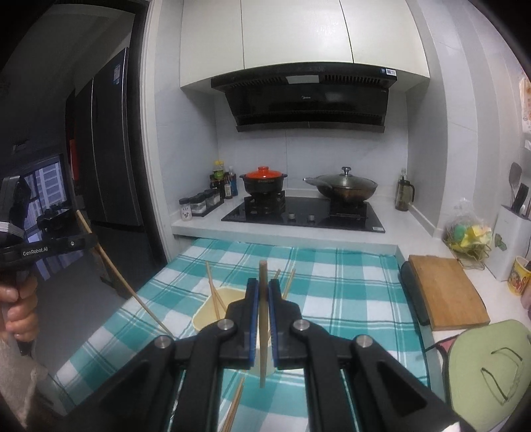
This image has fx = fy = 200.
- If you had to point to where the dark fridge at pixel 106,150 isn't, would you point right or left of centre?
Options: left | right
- right
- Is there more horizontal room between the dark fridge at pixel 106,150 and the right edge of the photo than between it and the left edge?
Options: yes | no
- yes
